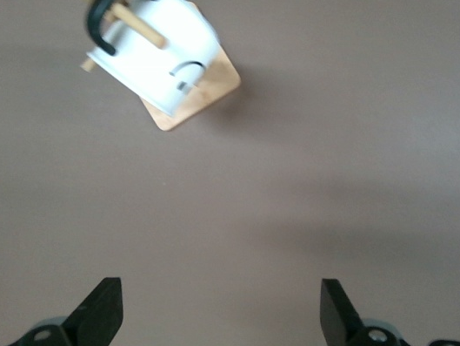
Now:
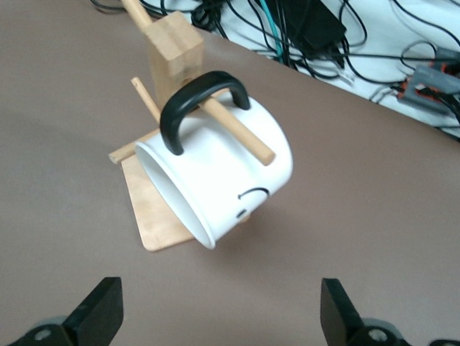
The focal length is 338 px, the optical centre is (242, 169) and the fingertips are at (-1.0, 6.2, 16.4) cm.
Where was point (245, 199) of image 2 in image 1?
[181, 74]
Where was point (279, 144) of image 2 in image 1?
[190, 22]
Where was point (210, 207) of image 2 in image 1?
[153, 90]
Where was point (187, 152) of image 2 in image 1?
[120, 50]
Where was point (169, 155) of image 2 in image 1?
[108, 57]
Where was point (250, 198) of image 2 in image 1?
[185, 72]
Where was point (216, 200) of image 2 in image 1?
[155, 83]
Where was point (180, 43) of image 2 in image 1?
out of view
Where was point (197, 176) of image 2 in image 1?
[132, 67]
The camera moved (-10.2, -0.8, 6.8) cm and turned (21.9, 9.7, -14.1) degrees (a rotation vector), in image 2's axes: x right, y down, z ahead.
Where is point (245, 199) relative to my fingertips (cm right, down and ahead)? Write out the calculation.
In image 1: (181, 74)
Lens distortion: small
With the camera's turn undone = (181, 74) rotated by (-21.9, -9.7, 14.1) degrees = (133, 185)
Parallax in x = 133 - 245 = -112 px
Pixels from centre = 133 - 242 = -109 px
Depth = (focal length * move right - pixels from centre * move ahead) / parallax = (338 * (-10.2) - (-109) * 6.8) / (-112) = (-3447.6 - (-741.2)) / (-112) = -2706.4 / (-112) = 24.2 cm
Right of the camera = (x - centre x) * depth / focal length = (245 - 242) * 24.2 / 338 = 0.2 cm
Down from the camera = (y - centre y) * depth / focal length = (199 - 169) * 24.2 / 338 = 2.1 cm
Offset = (right, down, depth) - fingertips = (0.2, 2.1, 24.2) - (-1.0, 6.2, 16.4) = (1.2, -4.1, 7.8) cm
Would the fingertips close on that exact spot? no
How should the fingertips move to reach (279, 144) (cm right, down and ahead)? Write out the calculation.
In image 1: (190, 22)
Lens distortion: small
With the camera's turn undone = (190, 22) rotated by (-21.9, -9.7, 14.1) degrees = (157, 142)
Parallax in x = 157 - 279 = -122 px
Pixels from centre = 157 - 242 = -85 px
Depth = (focal length * move right - pixels from centre * move ahead) / parallax = (338 * (-10.2) - (-85) * 6.8) / (-122) = (-3447.6 - (-578)) / (-122) = -2869.6 / (-122) = 23.5 cm
Right of the camera = (x - centre x) * depth / focal length = (279 - 242) * 23.5 / 338 = 2.6 cm
Down from the camera = (y - centre y) * depth / focal length = (144 - 169) * 23.5 / 338 = -1.7 cm
Offset = (right, down, depth) - fingertips = (2.6, -1.7, 23.5) - (-1.0, 6.2, 16.4) = (3.6, -7.9, 7.1) cm
Would the fingertips close on that exact spot? no
